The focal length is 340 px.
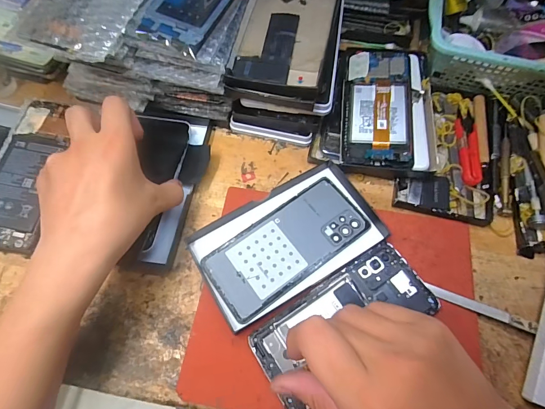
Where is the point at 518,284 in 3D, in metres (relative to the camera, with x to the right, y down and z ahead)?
(0.236, 0.076, 0.328)

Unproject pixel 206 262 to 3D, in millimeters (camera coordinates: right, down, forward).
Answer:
(-64, 56, 334)

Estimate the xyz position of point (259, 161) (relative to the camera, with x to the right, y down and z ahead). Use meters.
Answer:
(-0.015, -0.050, 0.392)

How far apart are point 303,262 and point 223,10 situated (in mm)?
258

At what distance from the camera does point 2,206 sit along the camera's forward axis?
333 mm

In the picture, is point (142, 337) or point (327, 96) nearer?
point (142, 337)

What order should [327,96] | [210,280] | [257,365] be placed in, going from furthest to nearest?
[327,96]
[210,280]
[257,365]

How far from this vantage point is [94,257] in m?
0.241

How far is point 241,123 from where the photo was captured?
0.401 m

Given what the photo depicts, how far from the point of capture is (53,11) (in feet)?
0.980

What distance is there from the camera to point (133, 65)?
0.342 meters

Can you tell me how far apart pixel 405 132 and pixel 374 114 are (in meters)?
0.040

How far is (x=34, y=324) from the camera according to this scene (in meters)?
0.230

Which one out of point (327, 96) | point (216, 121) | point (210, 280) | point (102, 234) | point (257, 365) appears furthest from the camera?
point (216, 121)

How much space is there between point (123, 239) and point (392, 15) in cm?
43.8

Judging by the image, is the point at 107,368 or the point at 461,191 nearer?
the point at 107,368

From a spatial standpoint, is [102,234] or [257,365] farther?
[257,365]

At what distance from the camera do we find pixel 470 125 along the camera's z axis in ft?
1.281

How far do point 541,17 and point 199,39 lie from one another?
1.376 feet

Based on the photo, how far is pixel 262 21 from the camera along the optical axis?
374 millimetres

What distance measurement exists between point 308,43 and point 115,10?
191 millimetres

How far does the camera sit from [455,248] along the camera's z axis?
13.45 inches

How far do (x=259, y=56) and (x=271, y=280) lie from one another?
231 mm
